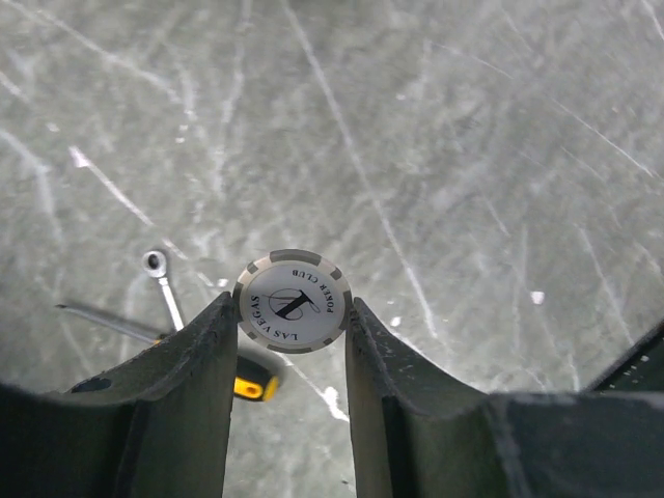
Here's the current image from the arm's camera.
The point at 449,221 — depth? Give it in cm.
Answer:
around 34.3 cm
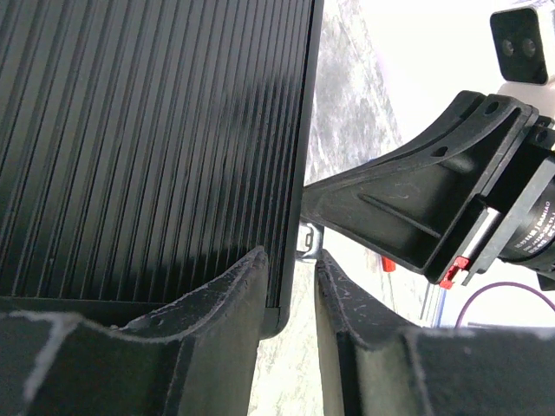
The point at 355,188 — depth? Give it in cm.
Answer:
around 19.4 cm
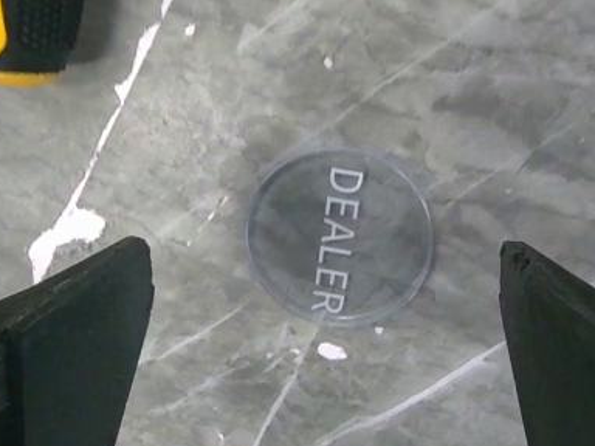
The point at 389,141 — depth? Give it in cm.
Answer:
around 17.1 cm
